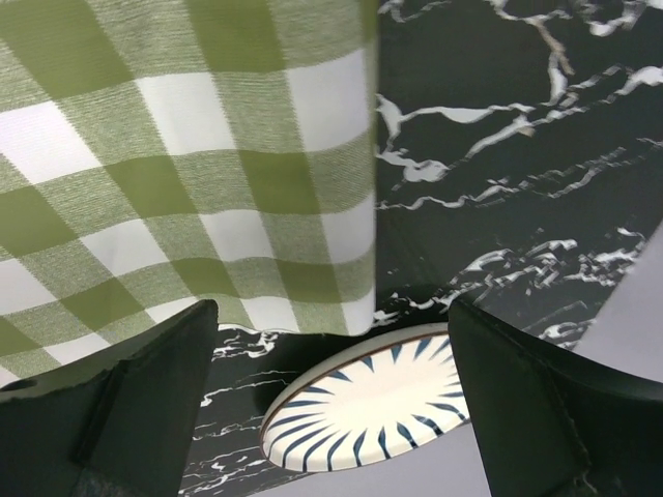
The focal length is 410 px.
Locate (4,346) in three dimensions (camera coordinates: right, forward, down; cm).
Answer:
(-14.7, 17.8, 4.2)

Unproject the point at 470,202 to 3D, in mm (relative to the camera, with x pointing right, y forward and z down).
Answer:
(68, 204, -26)

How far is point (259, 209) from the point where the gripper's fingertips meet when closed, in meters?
0.044

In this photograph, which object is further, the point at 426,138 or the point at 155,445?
the point at 426,138

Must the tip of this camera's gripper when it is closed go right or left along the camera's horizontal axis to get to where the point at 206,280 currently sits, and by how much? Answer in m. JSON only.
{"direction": "left", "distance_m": 0.056}

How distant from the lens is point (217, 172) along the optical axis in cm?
13.9

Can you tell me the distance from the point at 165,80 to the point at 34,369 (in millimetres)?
163

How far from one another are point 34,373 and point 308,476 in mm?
322

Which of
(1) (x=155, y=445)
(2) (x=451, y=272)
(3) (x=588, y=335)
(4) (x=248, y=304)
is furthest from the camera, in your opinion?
(3) (x=588, y=335)

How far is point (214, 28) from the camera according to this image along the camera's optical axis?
0.106m

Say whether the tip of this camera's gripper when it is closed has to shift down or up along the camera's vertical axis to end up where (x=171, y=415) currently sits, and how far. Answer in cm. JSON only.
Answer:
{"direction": "down", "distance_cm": 2.4}

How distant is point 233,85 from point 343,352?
0.172 m

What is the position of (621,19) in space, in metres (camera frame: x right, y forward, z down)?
(0.111, 0.156, -0.091)

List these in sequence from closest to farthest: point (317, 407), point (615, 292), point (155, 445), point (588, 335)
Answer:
1. point (155, 445)
2. point (317, 407)
3. point (615, 292)
4. point (588, 335)

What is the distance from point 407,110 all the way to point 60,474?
0.149 metres

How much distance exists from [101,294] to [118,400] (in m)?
0.108

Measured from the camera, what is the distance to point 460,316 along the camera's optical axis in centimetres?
13.6

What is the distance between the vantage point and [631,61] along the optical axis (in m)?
0.172

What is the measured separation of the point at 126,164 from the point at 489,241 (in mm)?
186

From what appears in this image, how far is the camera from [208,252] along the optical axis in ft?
0.548

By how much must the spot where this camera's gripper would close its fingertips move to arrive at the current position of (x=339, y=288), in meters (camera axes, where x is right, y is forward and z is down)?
(0.003, 0.019, -0.005)

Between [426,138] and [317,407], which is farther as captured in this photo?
[317,407]

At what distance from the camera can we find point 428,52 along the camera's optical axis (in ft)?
0.473

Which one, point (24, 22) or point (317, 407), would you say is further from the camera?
point (317, 407)

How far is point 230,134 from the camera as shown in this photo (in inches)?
5.00

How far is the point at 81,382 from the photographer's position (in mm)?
74

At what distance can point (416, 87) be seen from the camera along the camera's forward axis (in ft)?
0.499
